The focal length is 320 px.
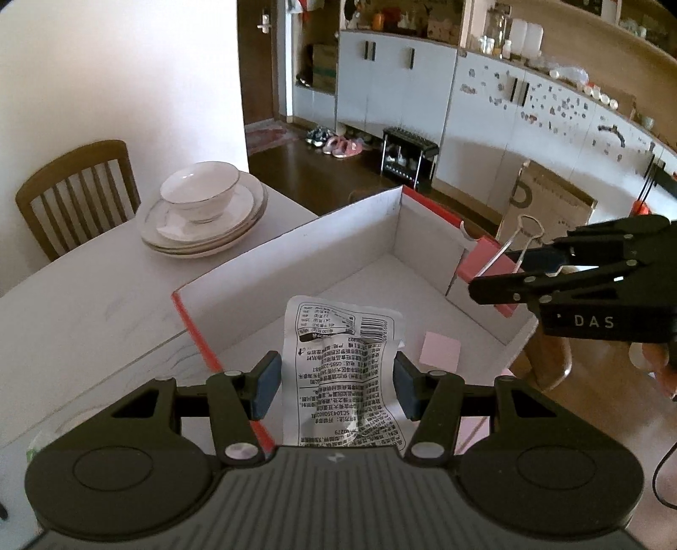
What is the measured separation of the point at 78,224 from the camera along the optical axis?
2.785 feet

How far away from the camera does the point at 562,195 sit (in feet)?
3.936

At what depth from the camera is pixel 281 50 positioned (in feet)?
7.547

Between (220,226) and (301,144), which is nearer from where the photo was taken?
(220,226)

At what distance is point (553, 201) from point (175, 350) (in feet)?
5.361

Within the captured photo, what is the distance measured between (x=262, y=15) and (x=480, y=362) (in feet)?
10.170

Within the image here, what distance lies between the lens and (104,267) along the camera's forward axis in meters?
0.398

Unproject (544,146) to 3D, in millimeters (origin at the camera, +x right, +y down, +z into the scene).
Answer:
(1097, -706, 1277)

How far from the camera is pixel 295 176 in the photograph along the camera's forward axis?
6.863 ft

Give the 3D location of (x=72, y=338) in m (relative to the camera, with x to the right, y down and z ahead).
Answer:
(-0.347, 0.075, 0.308)

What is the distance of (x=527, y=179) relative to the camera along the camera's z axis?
1318mm

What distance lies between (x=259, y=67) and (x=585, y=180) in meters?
2.745

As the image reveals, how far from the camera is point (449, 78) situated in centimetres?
148.5

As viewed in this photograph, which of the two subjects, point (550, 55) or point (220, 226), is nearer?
point (220, 226)

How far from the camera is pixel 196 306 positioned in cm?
26.2

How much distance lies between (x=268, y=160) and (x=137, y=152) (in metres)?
1.422

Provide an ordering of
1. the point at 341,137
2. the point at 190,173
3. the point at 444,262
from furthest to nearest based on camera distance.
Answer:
the point at 341,137
the point at 190,173
the point at 444,262

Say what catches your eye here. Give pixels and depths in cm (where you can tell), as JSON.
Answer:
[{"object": "red box", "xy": [195, 326]}, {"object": "wooden chair", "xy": [76, 195], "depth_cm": 79.5}, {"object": "white table", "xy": [85, 296], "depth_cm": 35.6}, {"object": "silver snack packet", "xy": [345, 372], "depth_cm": 14.2}]
